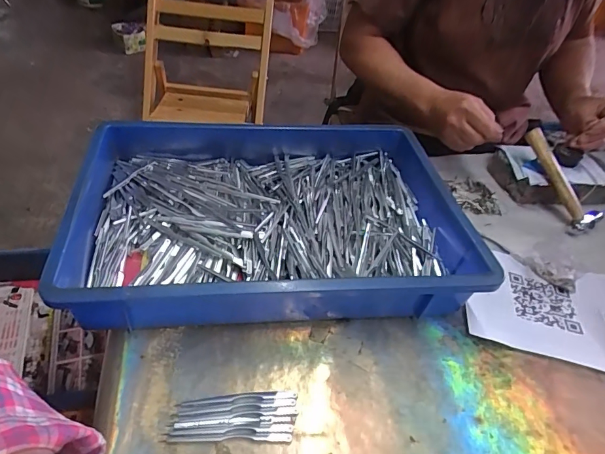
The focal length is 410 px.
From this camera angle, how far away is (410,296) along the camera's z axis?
1.372 ft

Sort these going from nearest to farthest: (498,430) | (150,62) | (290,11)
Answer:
(498,430) → (150,62) → (290,11)

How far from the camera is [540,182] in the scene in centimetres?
61.2

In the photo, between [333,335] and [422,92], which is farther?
[422,92]

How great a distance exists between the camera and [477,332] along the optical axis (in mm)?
454

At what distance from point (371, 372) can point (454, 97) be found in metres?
0.42

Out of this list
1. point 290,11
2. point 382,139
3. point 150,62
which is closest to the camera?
point 382,139

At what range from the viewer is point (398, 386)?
1.306 ft

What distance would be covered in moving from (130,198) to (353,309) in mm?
297

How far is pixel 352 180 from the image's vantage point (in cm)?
55.4

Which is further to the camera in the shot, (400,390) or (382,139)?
(382,139)

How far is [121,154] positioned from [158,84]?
0.76 metres

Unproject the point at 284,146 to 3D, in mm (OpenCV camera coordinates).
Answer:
(-28, -115, 586)

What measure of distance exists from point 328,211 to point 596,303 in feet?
1.07

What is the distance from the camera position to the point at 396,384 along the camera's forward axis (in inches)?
15.70

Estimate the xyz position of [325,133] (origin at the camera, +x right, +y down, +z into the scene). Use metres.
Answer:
(0.031, -0.131, 0.577)

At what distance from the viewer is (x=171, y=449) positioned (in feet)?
1.08

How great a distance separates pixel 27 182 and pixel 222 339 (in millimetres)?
1218

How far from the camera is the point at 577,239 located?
1.946ft

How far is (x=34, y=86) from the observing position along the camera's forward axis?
155.7 cm

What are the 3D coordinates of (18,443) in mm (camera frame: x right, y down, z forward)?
(-169, 129, 227)

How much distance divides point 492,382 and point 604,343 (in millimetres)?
149
